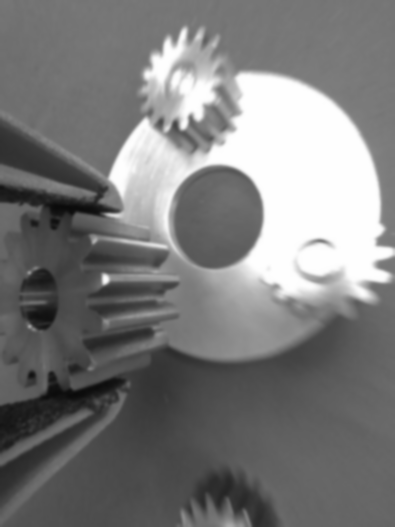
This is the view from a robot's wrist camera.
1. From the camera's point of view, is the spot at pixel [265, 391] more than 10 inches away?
no
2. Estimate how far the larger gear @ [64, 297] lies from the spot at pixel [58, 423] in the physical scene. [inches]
Straight line: 1.1 inches.
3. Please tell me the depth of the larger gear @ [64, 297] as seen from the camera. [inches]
Its depth is about 3.0 inches.
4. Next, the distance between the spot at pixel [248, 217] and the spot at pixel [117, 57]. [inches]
Somewhere around 5.0 inches.
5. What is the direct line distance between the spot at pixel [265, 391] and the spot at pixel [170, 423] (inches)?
The distance is about 2.2 inches.
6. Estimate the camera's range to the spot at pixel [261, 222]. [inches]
Around 5.6 inches.
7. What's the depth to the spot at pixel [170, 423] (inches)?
Its depth is about 6.5 inches.
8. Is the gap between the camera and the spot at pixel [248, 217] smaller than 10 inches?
yes
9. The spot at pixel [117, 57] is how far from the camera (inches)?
About 7.1 inches.
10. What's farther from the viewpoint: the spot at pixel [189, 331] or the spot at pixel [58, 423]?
I think the spot at pixel [189, 331].
